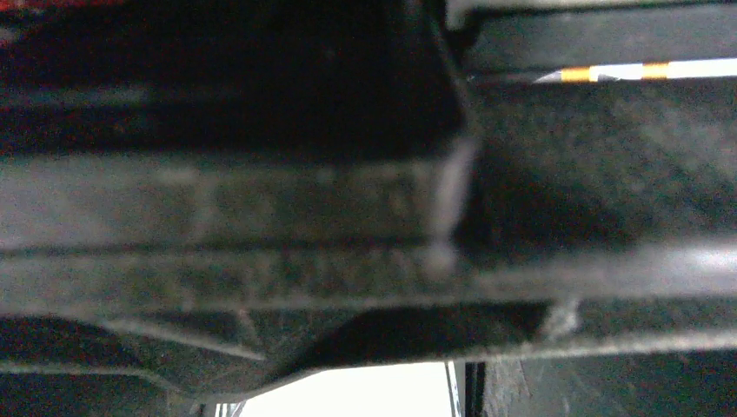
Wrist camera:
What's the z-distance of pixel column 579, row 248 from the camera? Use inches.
0.7
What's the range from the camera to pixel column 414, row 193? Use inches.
0.8
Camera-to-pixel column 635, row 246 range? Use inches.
0.7
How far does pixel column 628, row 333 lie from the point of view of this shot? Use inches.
1.0
